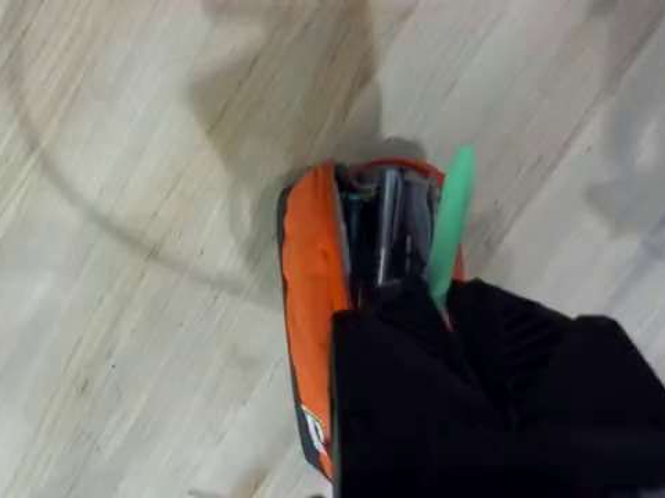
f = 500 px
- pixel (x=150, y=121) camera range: 287 millimetres.
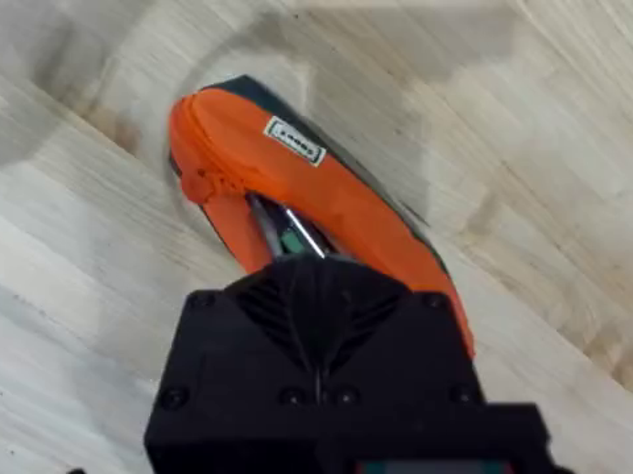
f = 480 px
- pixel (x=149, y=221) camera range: 334 millimetres.
